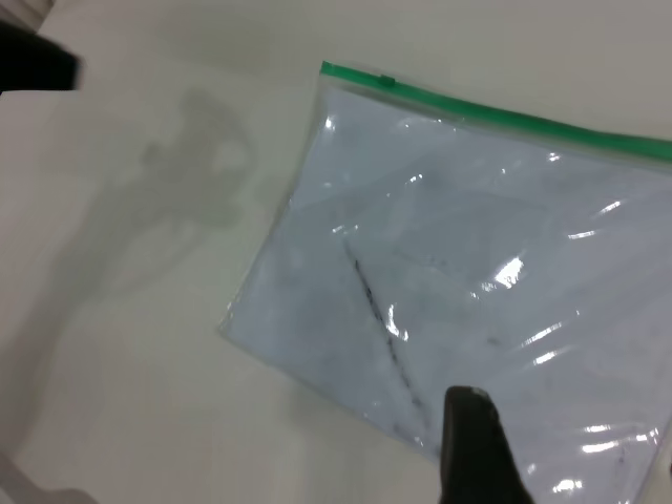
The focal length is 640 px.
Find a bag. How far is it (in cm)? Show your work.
Pixel: (452, 272)
Endpoints: (426, 455), (505, 112)
Size in the image = sqrt((505 - 426)^2 + (455 - 112)^2) = 352 px
True size ≈ 23.0 cm
Distance = focal length * true size / size in the image = 640 * 23.0 / 352 = 41.8 cm
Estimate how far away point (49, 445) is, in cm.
54.2
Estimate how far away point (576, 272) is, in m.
0.378
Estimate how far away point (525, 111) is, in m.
0.425
